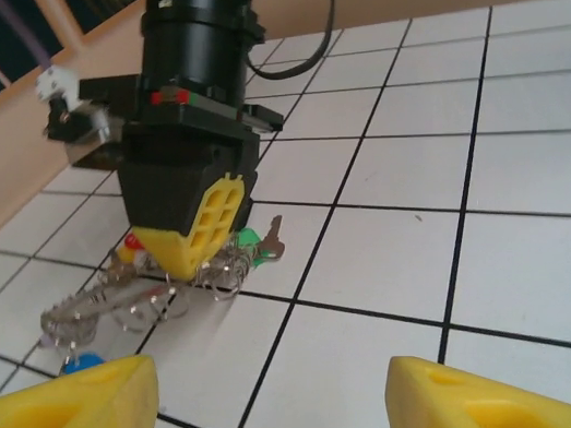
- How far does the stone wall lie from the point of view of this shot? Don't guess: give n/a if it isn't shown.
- n/a
